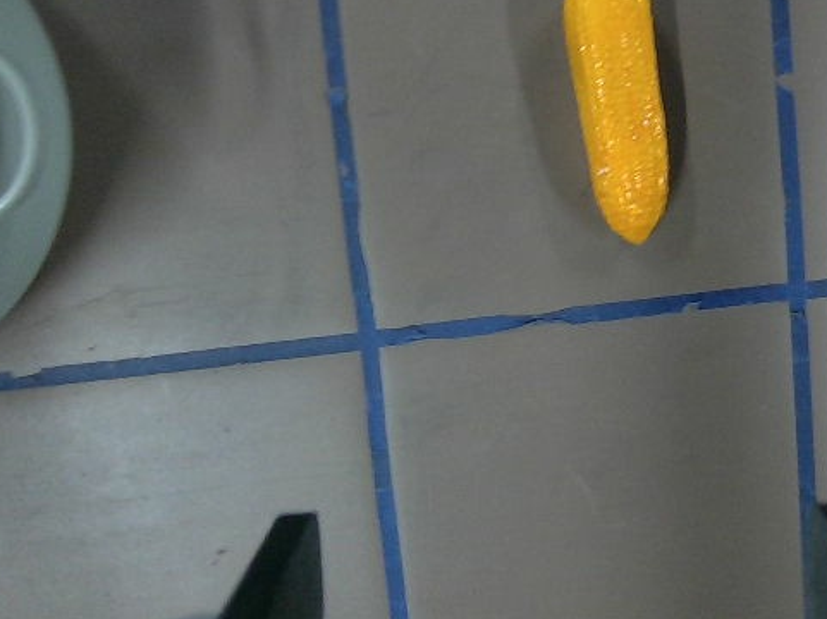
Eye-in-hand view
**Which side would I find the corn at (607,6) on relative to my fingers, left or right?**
In the photo, the corn at (607,6) is found to the right of the gripper.

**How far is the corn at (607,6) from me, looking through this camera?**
The camera is separated from the corn at (607,6) by 37.7 centimetres.

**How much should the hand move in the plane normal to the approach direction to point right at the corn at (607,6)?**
To center the corn at (607,6) on the tool axis, the gripper moves 3.9 centimetres right and 14.7 centimetres up.

